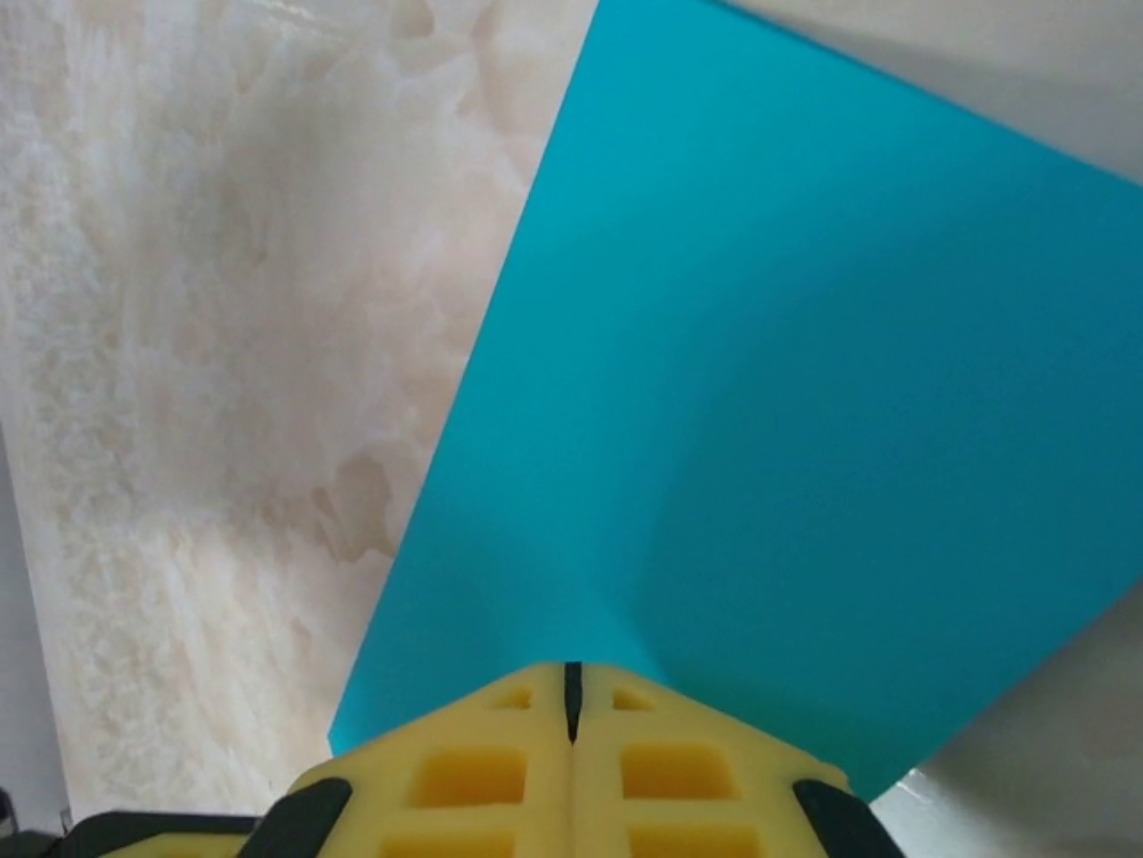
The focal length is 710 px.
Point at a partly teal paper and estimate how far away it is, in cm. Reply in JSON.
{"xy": [792, 451], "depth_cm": 9.4}
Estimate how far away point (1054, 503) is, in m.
0.07
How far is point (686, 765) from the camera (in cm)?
7.2
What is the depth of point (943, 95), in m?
0.08
